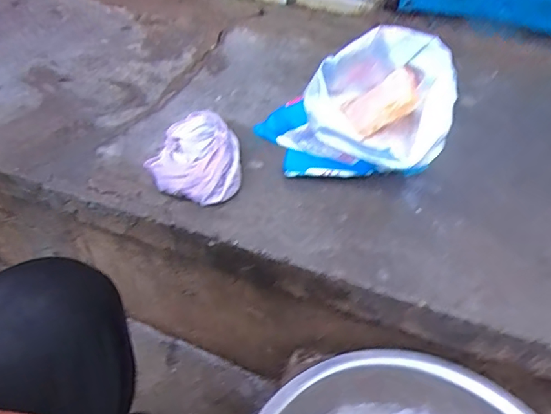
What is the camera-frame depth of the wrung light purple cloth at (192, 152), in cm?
60.7
